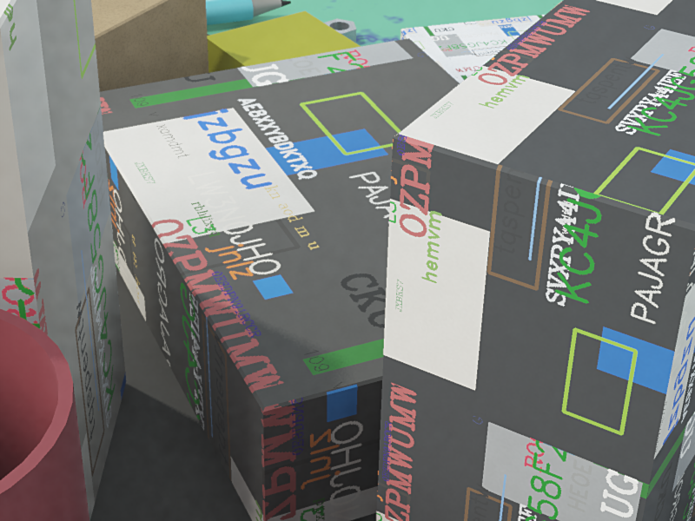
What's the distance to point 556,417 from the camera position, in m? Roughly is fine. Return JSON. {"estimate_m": 0.27}
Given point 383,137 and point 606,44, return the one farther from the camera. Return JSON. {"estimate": "point 383,137"}
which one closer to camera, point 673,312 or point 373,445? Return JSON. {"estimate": "point 673,312"}
